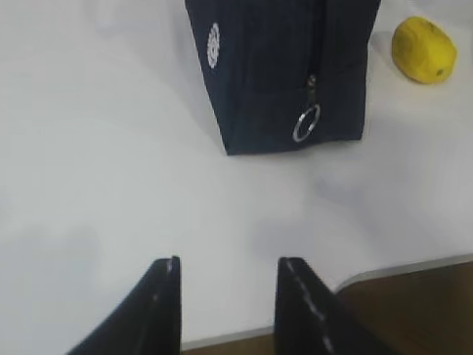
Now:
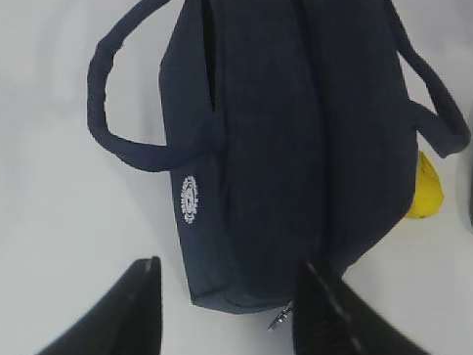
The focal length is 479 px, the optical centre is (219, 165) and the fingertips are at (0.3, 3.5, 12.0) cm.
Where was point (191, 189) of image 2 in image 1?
[214, 36]
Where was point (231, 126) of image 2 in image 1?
out of view
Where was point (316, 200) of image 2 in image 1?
out of view
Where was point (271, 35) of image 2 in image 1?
out of view
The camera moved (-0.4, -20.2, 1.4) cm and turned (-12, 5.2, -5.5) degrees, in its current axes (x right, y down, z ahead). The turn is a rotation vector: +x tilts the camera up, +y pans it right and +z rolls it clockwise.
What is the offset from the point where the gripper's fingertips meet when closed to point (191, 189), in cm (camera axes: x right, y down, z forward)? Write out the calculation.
Same point in image 1: (214, 36)
Lens distortion: small
Corrected for the turn = (214, 36) rotated by (12, -5.2, 5.5) degrees = (187, -83)
Parallax in y = -83 - 189 = -272 px
Pixels from centre = -83 - 165 = -248 px
Depth = (focal length * move down - pixels from centre * move ahead) / parallax = (479 * (-20.2) - (-248) * 1.4) / (-272) = (-9675.8 - (-347.2)) / (-272) = -9328.6 / (-272) = 34.3 cm
Right of the camera = (x - centre x) * depth / focal length = (191 - 219) * 34.3 / 479 = -2.0 cm
Down from the camera = (y - centre y) * depth / focal length = (189 - 165) * 34.3 / 479 = 1.7 cm
Offset = (right, down, depth) - fingertips = (-2.0, 1.7, 34.3) - (0.3, 3.5, 12.0) = (-2.3, -1.8, 22.3) cm
Would the fingertips close on that exact spot? no
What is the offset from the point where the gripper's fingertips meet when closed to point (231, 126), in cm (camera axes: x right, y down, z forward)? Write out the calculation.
Same point in image 1: out of view, so can't triangulate
Depth by eye ≈ 23.5 cm
Right of the camera = (x - centre x) * depth / focal length = (231 - 219) * 23.5 / 479 = 0.6 cm
Down from the camera = (y - centre y) * depth / focal length = (126 - 165) * 23.5 / 479 = -1.9 cm
Offset = (right, down, depth) - fingertips = (0.6, -1.9, 23.5) - (0.3, 3.5, 12.0) = (0.3, -5.4, 11.5) cm
Would the fingertips close on that exact spot? no
